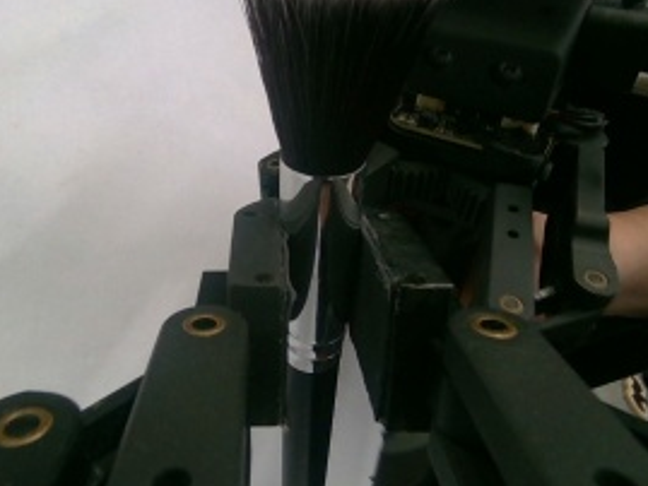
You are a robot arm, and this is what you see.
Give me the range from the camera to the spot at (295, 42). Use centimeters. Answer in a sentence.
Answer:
The spot at (295, 42) sits 7.7 cm from the camera.
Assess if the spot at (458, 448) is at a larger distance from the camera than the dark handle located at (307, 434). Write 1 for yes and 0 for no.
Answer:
0
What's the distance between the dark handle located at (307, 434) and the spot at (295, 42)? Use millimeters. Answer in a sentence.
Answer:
The segment joining the dark handle located at (307, 434) and the spot at (295, 42) has a length of 78 mm.
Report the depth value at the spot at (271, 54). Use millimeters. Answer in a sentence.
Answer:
Looking through the camera, the spot at (271, 54) is about 81 mm away.
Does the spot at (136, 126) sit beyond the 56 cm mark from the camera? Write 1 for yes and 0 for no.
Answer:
0
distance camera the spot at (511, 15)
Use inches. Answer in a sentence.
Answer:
The spot at (511, 15) has a depth from the camera of 5.7 in.
